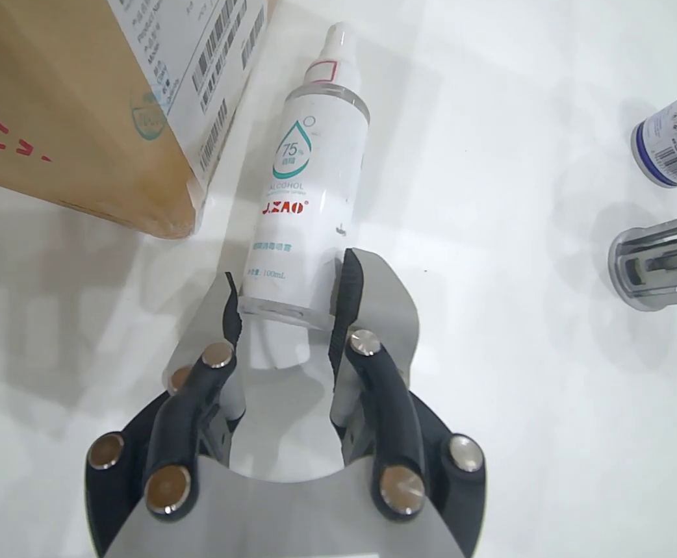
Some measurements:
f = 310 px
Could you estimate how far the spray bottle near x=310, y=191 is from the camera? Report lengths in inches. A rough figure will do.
I'd say 4 inches.
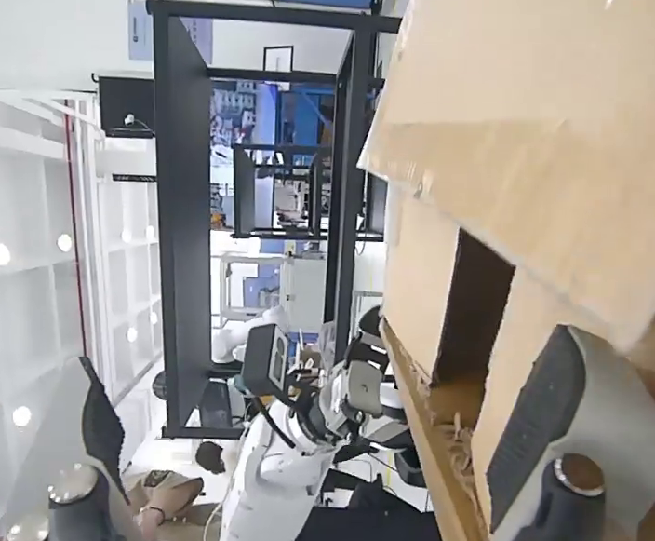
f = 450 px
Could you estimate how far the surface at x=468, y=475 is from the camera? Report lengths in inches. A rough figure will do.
I'd say 8 inches.
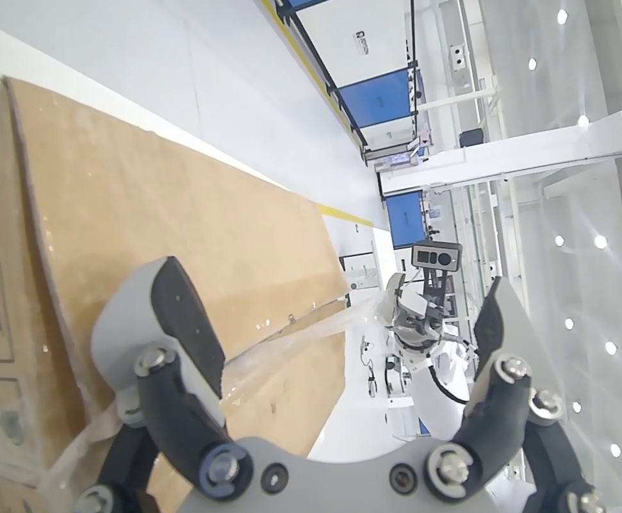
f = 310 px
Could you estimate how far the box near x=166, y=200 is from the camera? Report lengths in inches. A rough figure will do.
I'd say 6 inches.
